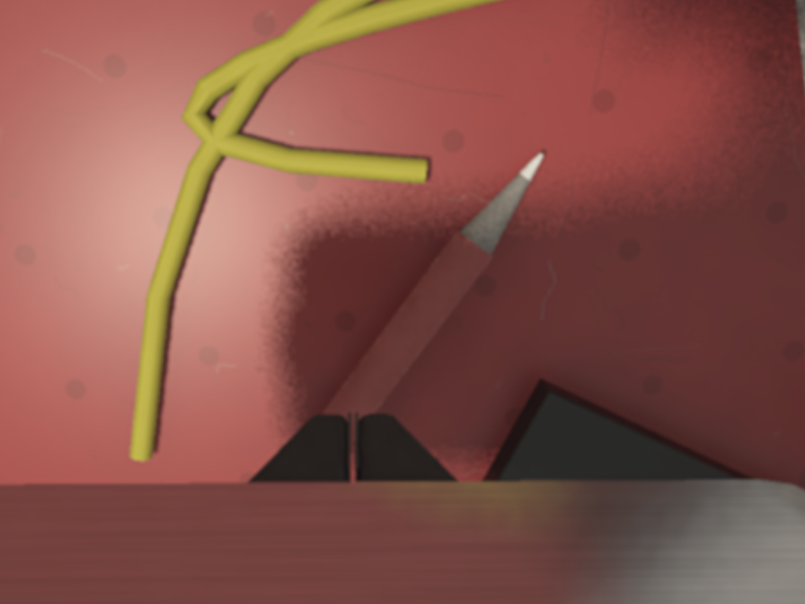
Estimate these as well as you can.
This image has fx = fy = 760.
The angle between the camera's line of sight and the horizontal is 77 deg.
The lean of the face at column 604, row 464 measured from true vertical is 90 deg.
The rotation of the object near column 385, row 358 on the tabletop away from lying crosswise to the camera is 54 deg.
